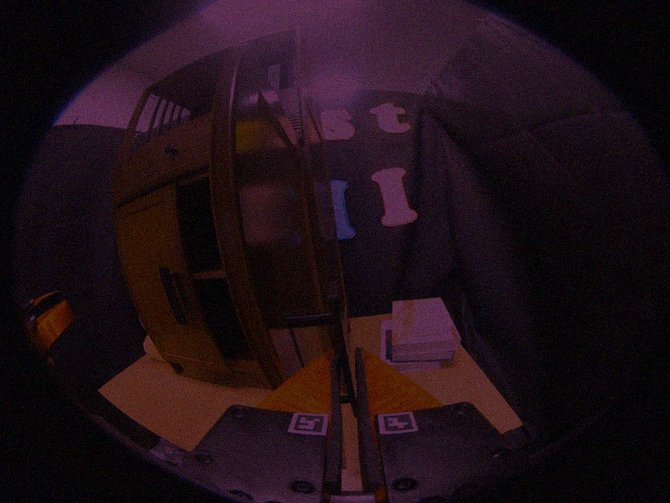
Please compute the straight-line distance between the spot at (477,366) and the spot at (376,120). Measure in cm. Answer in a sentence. They're about 138.5 cm apart.
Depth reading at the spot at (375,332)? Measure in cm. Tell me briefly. Looks like 72.1 cm.
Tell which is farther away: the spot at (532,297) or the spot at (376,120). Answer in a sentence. The spot at (376,120) is further.
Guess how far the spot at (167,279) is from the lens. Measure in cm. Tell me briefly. 36.6 cm or so.
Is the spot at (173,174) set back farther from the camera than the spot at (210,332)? no
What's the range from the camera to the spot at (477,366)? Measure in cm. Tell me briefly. Depth: 42.1 cm.
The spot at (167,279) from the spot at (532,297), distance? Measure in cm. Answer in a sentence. The distance is about 99.6 cm.
